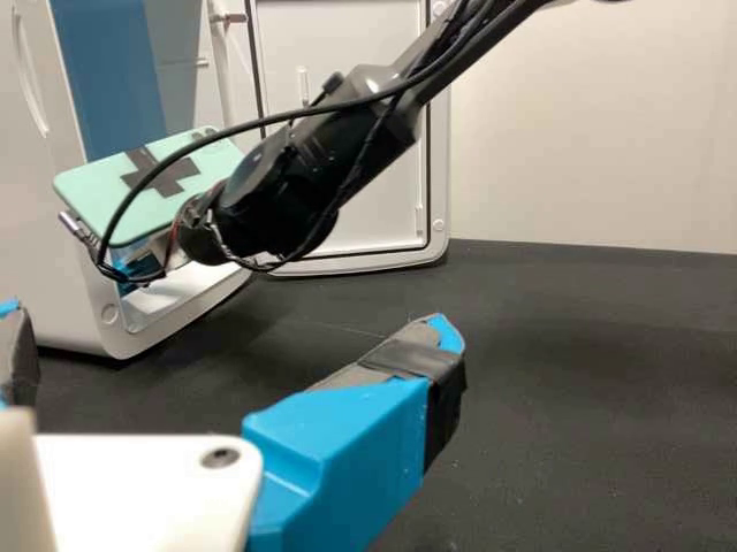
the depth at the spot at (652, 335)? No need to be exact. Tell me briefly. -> 45 cm from the camera.
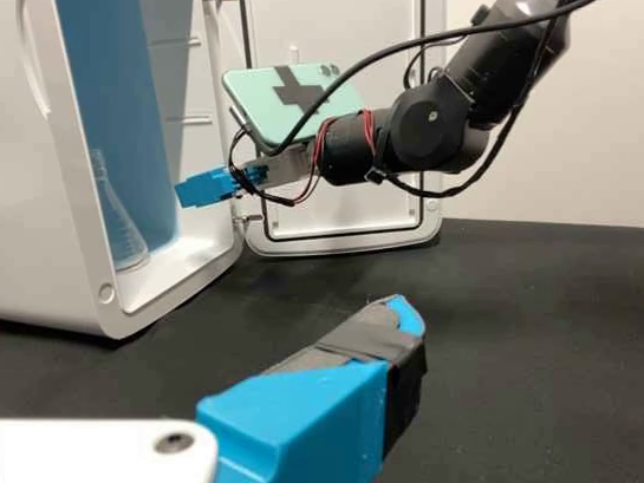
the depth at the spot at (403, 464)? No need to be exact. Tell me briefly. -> 29 cm from the camera.
